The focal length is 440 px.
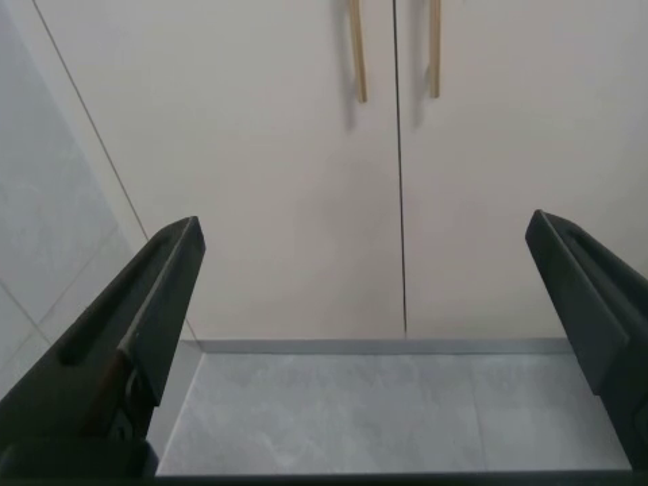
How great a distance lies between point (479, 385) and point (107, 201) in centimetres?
73.2

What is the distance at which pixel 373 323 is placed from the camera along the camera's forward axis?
799mm

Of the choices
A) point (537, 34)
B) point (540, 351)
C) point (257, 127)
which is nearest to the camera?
point (537, 34)

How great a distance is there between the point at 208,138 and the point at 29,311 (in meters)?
0.30

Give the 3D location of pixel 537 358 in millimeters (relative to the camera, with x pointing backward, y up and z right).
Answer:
(-862, -233, 432)

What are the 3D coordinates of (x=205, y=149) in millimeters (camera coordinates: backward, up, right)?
(-598, 127, -159)

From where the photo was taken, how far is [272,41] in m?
0.50

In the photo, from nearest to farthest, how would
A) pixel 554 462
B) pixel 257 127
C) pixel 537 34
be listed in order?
pixel 537 34, pixel 257 127, pixel 554 462

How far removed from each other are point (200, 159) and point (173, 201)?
8.8 centimetres

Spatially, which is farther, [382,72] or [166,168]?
[166,168]

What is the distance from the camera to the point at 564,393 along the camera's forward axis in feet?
2.60

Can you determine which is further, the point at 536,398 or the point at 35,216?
the point at 536,398

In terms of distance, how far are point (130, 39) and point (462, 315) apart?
0.65 m

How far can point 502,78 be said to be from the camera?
1.660 feet

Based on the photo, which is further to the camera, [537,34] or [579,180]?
[579,180]

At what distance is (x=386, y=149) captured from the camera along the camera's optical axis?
57.8 centimetres

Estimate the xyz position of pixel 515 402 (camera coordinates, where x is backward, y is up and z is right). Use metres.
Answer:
(-0.793, -0.297, 0.355)

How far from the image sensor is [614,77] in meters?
0.49

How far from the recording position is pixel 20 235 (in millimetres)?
518

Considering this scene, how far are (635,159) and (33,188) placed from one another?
75.5 cm

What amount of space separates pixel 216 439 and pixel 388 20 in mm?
737

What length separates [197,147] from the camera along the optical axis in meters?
0.60

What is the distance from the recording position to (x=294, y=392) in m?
0.87
